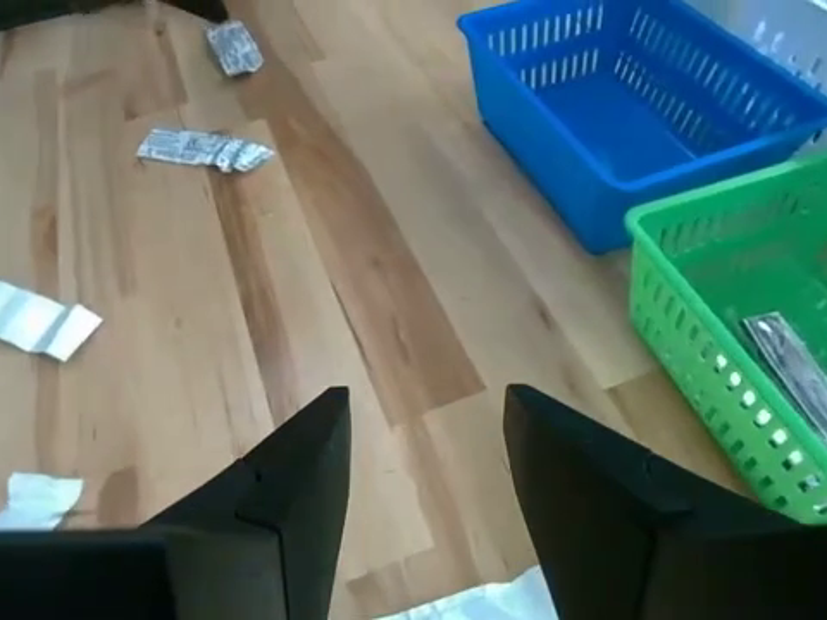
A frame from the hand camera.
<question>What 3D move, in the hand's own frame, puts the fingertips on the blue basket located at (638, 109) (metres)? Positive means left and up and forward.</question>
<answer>(-0.139, 0.051, 0.252)</answer>
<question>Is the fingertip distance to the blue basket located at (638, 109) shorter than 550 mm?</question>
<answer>yes</answer>
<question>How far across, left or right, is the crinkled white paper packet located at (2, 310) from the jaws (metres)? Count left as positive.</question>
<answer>0.200</answer>
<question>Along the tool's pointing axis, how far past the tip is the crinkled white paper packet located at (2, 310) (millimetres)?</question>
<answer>162</answer>
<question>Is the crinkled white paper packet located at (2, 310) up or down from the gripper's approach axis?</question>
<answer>down</answer>
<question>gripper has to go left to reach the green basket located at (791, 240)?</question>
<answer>no</answer>
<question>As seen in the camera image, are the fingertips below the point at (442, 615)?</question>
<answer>no</answer>
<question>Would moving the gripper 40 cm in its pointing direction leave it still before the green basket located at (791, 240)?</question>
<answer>no</answer>
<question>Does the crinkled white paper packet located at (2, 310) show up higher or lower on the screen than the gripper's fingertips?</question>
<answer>higher</answer>
